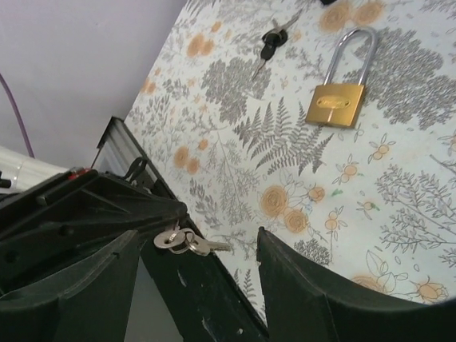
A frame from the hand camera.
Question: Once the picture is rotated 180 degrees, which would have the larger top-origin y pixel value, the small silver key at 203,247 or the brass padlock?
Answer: The brass padlock.

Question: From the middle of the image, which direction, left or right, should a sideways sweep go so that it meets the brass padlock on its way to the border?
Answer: Right.

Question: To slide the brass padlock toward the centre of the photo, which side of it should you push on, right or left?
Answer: Right.

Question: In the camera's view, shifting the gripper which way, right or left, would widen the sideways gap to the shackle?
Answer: Left.

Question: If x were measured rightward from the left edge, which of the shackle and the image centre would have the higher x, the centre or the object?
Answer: The object.

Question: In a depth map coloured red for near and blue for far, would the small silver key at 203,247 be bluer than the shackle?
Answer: No.

